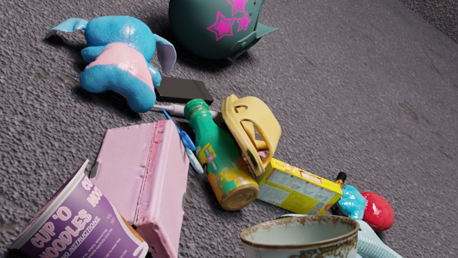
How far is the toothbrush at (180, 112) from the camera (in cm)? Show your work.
Edges: (152, 108), (222, 118)
Physical span across the line of sight ≈ 12.8 cm
Span in pixels = √((222 - 152)² + (118 - 108)²) = 71 px
Focal length ≈ 620 px
Distance = focal length × physical span / span in pixels = 620 × 12.8 / 71 = 111.8 cm
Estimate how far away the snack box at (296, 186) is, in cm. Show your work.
Edges: (258, 180), (340, 197)
Physical span across the line of sight ≈ 14.5 cm
Span in pixels = √((340 - 258)² + (197 - 180)²) = 84 px
Distance = focal length × physical span / span in pixels = 620 × 14.5 / 84 = 107.0 cm
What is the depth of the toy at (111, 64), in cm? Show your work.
Edges: (49, 30), (160, 85)
Physical span across the line of sight ≈ 20.9 cm
Span in pixels = √((160 - 49)² + (85 - 30)²) = 124 px
Distance = focal length × physical span / span in pixels = 620 × 20.9 / 124 = 104.5 cm
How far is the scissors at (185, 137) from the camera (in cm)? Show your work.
Edges: (165, 110), (200, 174)
Physical span across the line of sight ≈ 12.0 cm
Span in pixels = √((200 - 165)² + (174 - 110)²) = 73 px
Distance = focal length × physical span / span in pixels = 620 × 12.0 / 73 = 101.9 cm
